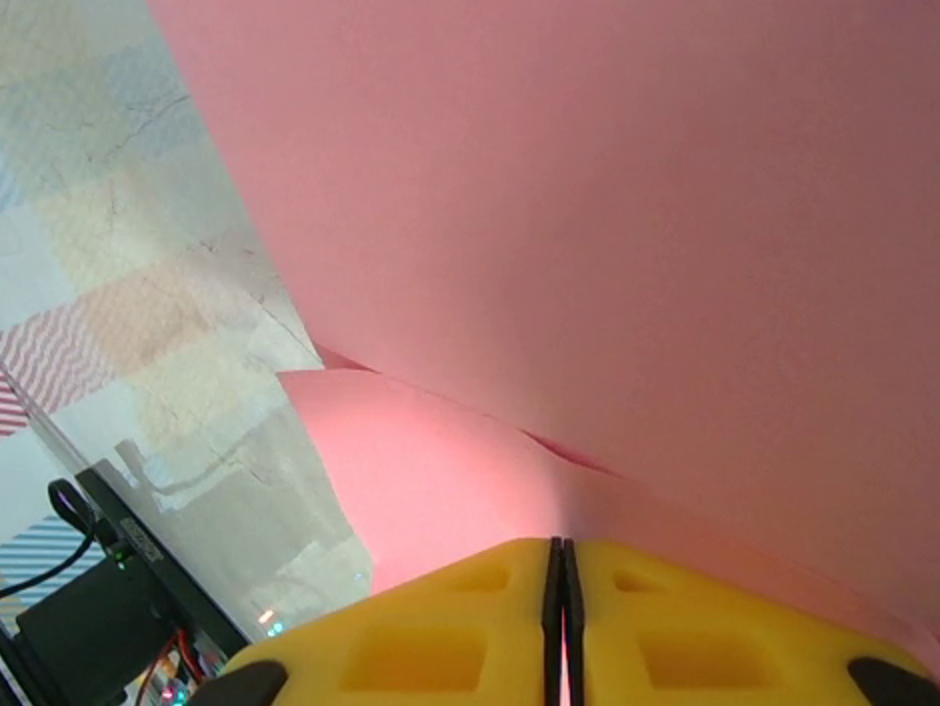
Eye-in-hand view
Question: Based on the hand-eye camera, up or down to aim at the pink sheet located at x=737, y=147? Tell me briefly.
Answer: It has to go up to point at the pink sheet located at x=737, y=147.

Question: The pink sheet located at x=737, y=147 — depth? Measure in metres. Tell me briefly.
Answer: The pink sheet located at x=737, y=147 sits about 0.053m away.

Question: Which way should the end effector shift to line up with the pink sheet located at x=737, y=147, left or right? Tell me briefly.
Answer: Right!

